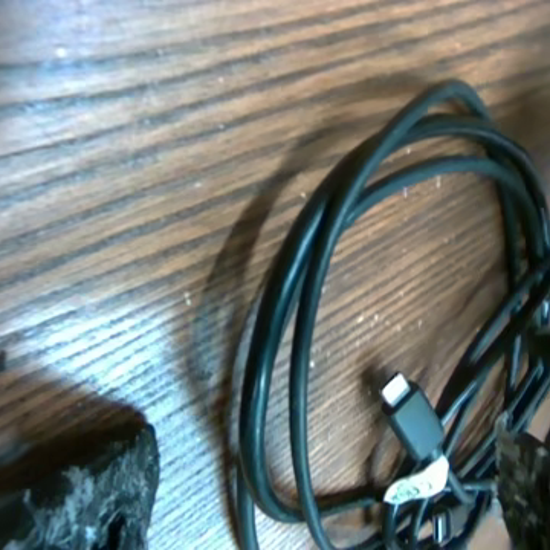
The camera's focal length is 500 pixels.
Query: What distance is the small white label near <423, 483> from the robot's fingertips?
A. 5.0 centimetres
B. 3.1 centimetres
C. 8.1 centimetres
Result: C
